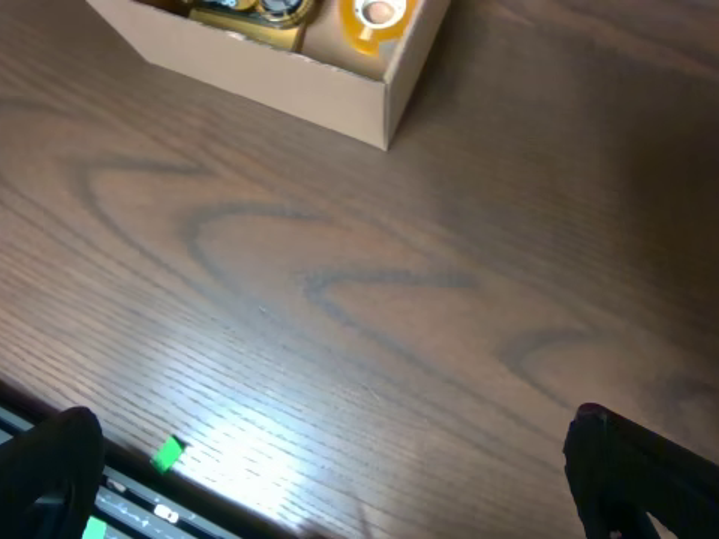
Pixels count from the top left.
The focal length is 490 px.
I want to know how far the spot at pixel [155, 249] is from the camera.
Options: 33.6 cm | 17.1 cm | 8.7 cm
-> 33.6 cm
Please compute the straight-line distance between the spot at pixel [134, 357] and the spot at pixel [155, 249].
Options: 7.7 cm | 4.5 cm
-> 7.7 cm
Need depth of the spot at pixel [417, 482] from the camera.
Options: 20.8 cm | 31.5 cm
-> 31.5 cm
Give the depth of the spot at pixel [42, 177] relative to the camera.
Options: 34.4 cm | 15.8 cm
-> 34.4 cm
